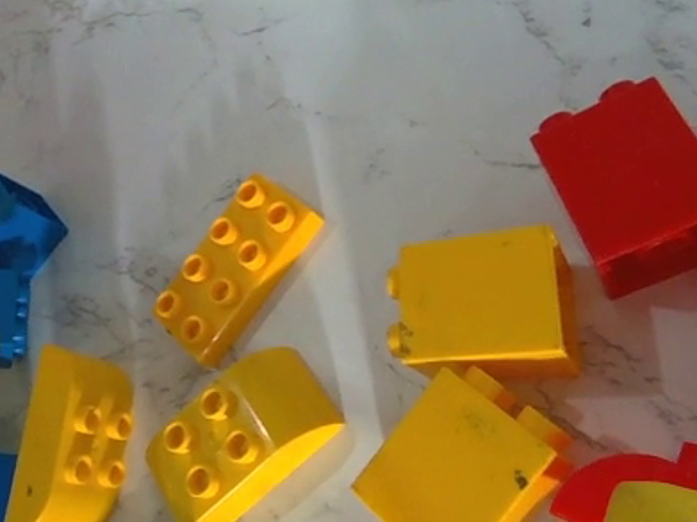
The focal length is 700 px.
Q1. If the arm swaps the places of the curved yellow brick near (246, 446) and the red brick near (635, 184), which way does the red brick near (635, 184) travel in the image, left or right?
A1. left

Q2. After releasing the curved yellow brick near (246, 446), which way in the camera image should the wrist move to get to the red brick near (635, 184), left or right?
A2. right

